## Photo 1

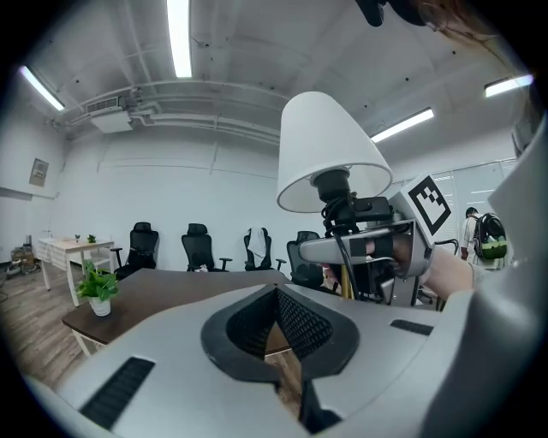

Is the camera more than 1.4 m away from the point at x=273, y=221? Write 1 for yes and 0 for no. 1
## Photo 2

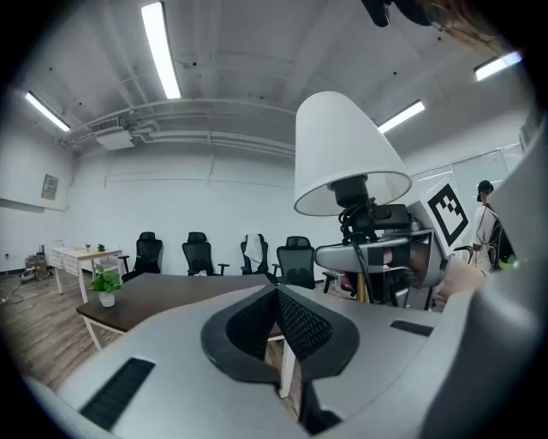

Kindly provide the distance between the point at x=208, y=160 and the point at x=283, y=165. approximately 1.58 m
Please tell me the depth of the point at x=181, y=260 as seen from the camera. approximately 2.01 m
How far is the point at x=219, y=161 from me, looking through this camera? approximately 2.38 m
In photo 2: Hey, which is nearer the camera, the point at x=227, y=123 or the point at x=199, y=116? the point at x=199, y=116
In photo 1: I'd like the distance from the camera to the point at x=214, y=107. approximately 1.77 m
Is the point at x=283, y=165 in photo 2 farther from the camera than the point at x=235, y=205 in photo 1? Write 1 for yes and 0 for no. 1
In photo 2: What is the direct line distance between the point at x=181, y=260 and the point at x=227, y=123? approximately 2.71 m
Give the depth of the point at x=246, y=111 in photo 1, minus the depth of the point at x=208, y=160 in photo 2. -0.40 m
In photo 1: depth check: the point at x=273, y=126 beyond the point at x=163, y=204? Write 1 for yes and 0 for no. 1
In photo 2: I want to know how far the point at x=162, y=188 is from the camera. approximately 2.01 m
